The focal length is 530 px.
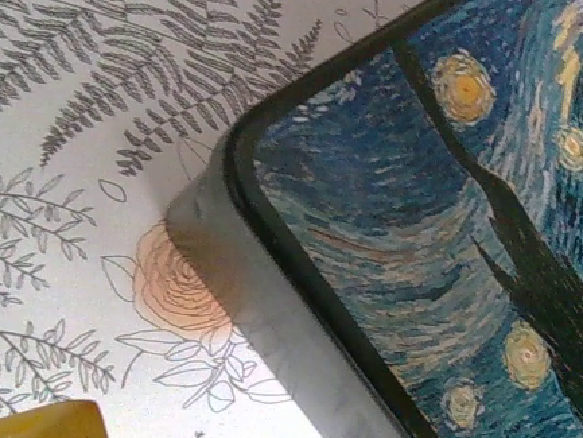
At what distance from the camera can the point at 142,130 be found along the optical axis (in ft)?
0.576

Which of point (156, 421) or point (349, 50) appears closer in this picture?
point (349, 50)

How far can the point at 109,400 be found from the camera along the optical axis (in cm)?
16.2

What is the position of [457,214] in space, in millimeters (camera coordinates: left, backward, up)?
(-36, -112, 1)

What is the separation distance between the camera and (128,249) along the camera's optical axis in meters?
0.170

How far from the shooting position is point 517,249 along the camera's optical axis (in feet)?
0.386

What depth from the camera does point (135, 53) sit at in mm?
178

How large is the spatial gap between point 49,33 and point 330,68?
0.105 meters

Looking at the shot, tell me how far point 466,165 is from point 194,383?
0.111 meters

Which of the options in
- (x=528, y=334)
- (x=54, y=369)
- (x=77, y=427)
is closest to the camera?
(x=77, y=427)

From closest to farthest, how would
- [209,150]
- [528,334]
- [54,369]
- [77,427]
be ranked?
[77,427] < [528,334] < [54,369] < [209,150]

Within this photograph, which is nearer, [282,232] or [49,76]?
[282,232]

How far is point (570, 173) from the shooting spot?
12.7cm

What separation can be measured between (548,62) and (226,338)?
128 mm

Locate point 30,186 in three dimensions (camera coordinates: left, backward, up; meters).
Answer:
(0.076, -0.162, 0.009)

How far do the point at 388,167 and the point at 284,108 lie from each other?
2.4cm

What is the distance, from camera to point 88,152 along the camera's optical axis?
0.169 m

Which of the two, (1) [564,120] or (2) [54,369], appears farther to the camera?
(2) [54,369]

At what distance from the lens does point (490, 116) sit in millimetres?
119

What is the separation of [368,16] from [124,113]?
105 millimetres

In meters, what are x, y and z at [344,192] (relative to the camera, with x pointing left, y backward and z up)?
(-0.010, -0.103, 0.005)

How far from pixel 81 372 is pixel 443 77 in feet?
0.429

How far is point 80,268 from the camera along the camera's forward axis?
16.4cm
